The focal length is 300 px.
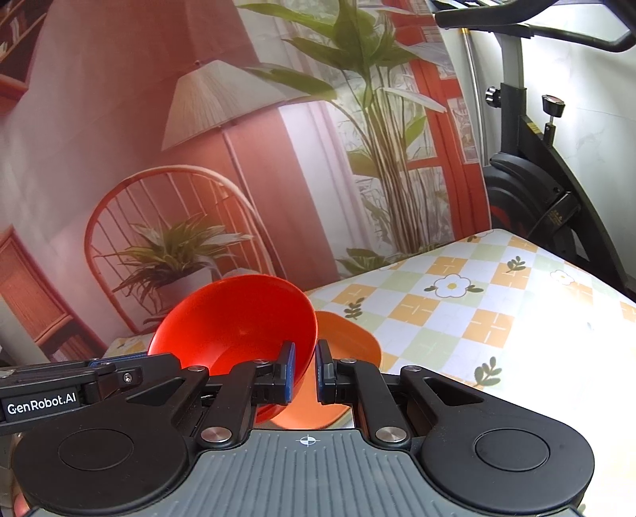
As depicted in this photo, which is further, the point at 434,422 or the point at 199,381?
the point at 199,381

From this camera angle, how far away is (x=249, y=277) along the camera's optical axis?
20.0 centimetres

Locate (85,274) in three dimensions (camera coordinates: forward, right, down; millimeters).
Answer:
(562, -518, -7)

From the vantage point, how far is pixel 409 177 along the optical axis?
0.575 metres

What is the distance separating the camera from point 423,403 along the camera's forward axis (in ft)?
0.233

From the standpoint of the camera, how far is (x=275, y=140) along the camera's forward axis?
514 millimetres

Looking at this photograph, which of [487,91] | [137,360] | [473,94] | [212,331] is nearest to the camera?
[137,360]

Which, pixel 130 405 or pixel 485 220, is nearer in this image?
pixel 130 405

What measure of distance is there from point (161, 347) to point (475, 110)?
3.683 feet

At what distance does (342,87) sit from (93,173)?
520mm

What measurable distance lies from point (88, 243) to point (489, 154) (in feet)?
4.054

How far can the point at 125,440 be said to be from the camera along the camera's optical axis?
47 mm

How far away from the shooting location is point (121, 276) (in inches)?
23.37

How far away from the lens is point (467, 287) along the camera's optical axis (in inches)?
15.36

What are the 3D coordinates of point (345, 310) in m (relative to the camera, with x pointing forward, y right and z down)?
(0.456, 0.063, 0.051)

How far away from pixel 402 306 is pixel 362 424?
37.3 centimetres

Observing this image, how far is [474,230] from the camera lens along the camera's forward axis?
62.5 centimetres

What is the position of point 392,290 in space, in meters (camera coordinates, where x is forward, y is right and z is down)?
(0.454, 0.138, 0.020)

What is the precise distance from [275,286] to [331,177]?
0.435 metres

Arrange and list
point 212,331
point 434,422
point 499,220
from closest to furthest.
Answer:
point 434,422
point 212,331
point 499,220

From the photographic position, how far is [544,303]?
30.0 centimetres

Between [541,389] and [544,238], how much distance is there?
1.541 ft

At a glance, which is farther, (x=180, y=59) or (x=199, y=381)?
(x=180, y=59)
